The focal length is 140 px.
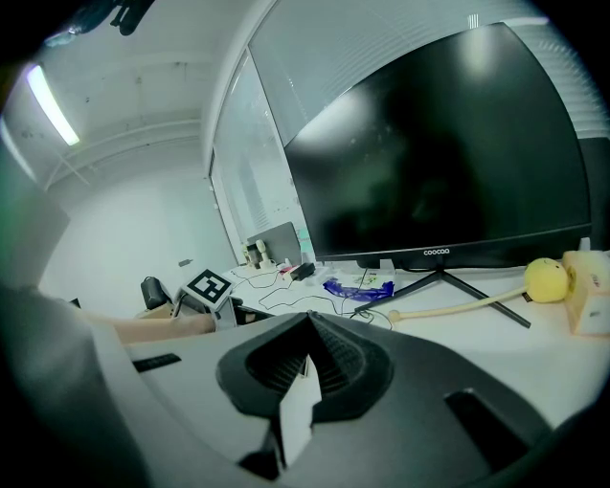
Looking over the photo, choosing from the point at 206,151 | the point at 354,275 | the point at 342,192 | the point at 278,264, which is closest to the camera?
the point at 342,192

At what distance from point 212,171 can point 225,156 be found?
1.06 m

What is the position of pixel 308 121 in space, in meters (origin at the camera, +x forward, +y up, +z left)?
(0.469, 0.485, -0.014)

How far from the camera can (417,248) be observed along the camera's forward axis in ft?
0.72

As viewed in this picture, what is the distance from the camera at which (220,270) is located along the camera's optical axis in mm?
2263

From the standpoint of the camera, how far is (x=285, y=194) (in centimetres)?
73.3

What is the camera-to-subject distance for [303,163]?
0.35 metres

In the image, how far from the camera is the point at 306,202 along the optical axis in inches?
15.24

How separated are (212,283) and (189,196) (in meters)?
2.75

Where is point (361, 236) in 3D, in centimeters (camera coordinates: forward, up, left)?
(29.9, 1.5, -12.1)

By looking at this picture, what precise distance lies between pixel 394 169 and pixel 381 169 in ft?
0.07

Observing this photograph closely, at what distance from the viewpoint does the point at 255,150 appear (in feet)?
2.77

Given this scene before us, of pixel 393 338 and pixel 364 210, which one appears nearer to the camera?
pixel 393 338

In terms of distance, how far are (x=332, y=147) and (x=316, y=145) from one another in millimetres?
50

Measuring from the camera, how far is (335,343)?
0.237 feet

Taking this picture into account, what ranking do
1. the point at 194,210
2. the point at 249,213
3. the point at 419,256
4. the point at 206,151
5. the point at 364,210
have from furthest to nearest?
the point at 194,210
the point at 206,151
the point at 249,213
the point at 364,210
the point at 419,256

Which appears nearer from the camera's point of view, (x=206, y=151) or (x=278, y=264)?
(x=278, y=264)

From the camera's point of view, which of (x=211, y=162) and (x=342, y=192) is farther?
(x=211, y=162)

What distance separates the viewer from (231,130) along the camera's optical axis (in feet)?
3.38

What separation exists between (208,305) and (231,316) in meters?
0.04

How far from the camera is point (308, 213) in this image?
15.53 inches

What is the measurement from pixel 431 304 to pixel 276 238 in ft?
2.56

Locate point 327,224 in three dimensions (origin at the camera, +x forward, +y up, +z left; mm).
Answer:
(357, 49, -57)
